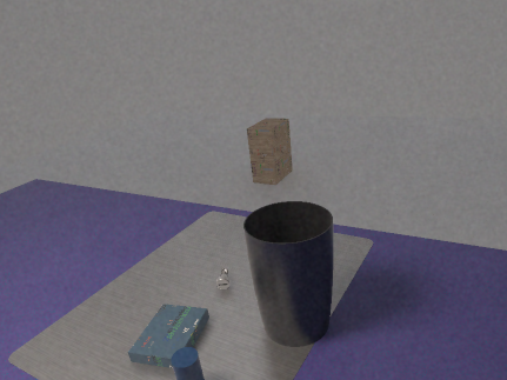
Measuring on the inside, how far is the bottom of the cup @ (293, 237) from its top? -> About 13.6 centimeters
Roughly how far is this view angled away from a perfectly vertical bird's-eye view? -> About 67°
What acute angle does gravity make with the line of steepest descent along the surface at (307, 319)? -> About 5°
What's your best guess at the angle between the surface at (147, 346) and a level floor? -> About 0°
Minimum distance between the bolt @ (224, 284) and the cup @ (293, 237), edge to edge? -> About 7.4 centimeters
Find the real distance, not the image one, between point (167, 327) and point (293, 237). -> About 18.4 centimeters
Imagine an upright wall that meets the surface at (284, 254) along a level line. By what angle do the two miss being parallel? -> About 0°
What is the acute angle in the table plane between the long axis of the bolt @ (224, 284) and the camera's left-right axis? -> About 89°
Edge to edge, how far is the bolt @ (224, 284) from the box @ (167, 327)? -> About 5.5 centimeters
